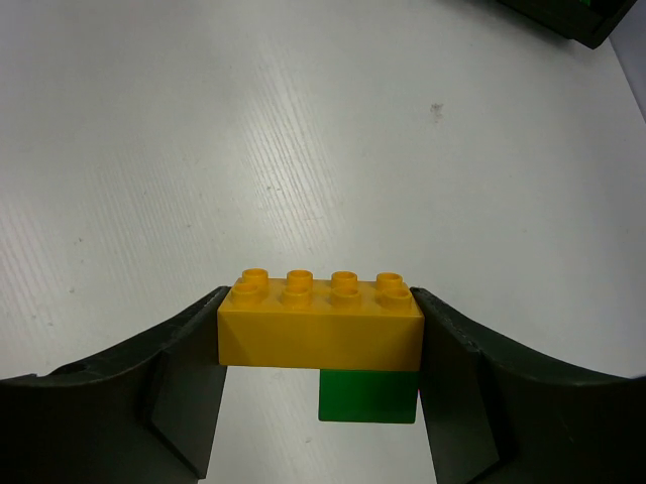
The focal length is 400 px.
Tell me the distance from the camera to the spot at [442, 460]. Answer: ~104 millimetres
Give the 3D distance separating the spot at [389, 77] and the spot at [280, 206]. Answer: ~161 millimetres
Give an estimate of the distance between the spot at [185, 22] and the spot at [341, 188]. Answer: ~184 millimetres
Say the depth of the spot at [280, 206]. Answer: ~315 millimetres
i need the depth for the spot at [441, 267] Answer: ~344 millimetres
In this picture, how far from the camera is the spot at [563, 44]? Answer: ~427 millimetres
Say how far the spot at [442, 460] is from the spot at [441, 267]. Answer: ~253 millimetres
